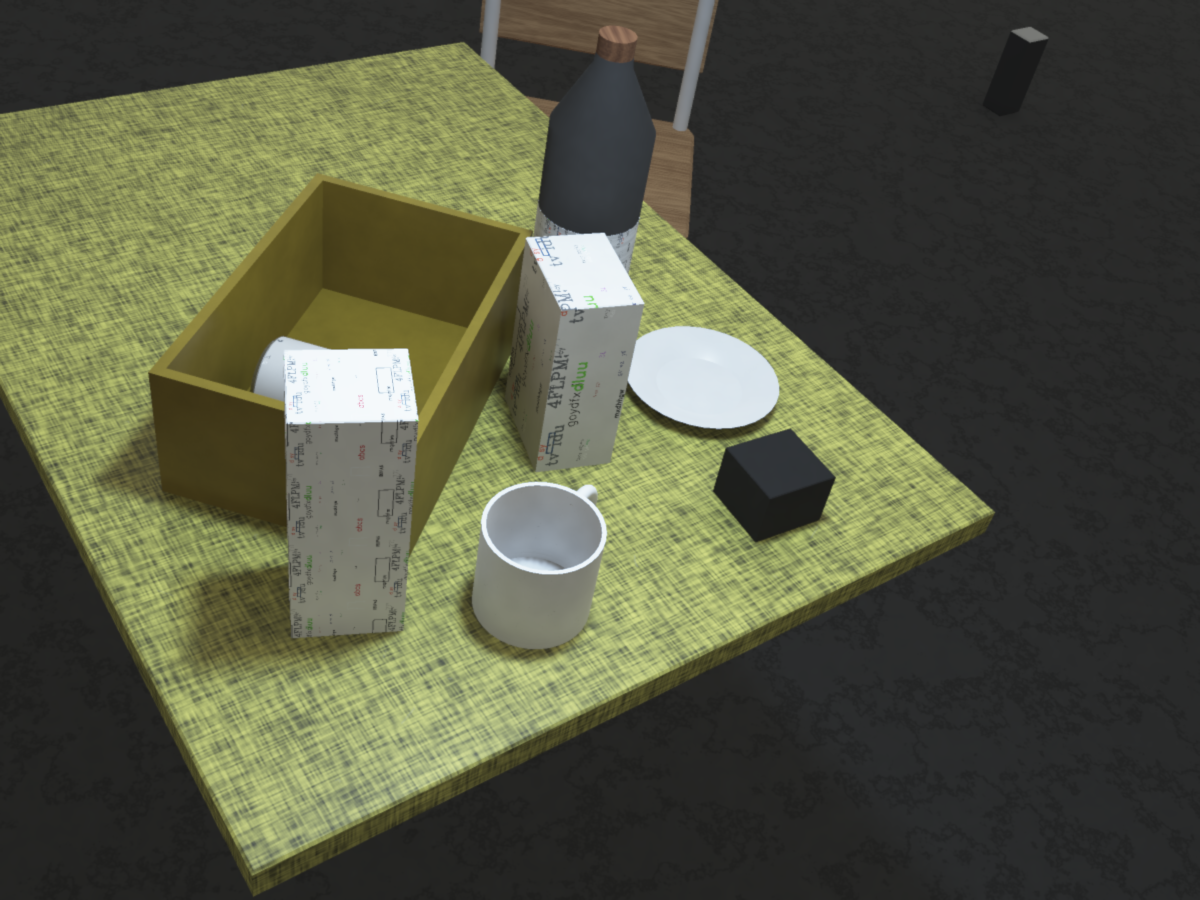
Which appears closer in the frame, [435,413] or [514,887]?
[435,413]

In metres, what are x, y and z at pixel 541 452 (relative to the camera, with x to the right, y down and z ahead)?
(-0.048, 0.002, 1.041)

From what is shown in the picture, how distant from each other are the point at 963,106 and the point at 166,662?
3404mm

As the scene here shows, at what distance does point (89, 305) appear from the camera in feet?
3.70

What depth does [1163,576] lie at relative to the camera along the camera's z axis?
7.845ft

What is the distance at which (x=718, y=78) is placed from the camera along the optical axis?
3644mm

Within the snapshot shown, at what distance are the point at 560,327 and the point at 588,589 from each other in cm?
19.9

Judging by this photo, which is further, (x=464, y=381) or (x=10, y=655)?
(x=10, y=655)

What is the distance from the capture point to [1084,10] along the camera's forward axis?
14.669 feet

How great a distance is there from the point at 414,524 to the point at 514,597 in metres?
0.11

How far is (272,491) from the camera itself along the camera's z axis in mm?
949

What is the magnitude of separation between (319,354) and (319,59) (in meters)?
2.80

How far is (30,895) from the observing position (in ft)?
5.35

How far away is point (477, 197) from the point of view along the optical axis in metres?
1.35

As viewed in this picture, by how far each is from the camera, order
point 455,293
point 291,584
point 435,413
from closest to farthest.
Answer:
point 291,584 < point 435,413 < point 455,293

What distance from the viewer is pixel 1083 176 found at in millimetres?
3540

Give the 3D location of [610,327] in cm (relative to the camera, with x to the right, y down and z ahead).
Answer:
(0.8, -9.4, 97.0)
